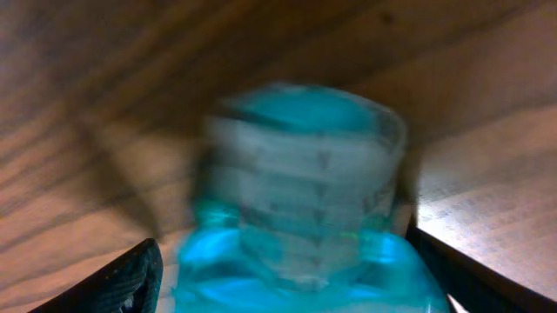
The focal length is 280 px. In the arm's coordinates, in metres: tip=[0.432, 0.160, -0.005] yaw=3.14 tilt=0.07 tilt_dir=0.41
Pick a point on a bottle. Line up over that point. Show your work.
Bottle: pixel (291, 250)
Spot straight below the gripper: (275, 258)
Gap right in the picture ~ 0.005 m
Gap up in the picture ~ 0.013 m
Picture right, in the arm's axes = (cos(yaw), sin(yaw)) = (cos(3.14), sin(3.14)) = (-1.000, 0.002)
Picture up, in the arm's axes = (-sin(yaw), cos(yaw)) = (-0.002, -1.000)
Move = gap right * picture right + gap up * picture up = 0.005 * (-1.000, 0.002) + 0.013 * (-0.002, -1.000) = (-0.005, -0.013) m
Target = tip + move = (0.432, 0.160) + (-0.005, -0.013) = (0.427, 0.147) m
Length of the move = sqrt((-0.005)**2 + (-0.013)**2) = 0.014 m
Lined up already (within 0.02 m)? 0.014 < 0.02, so yes
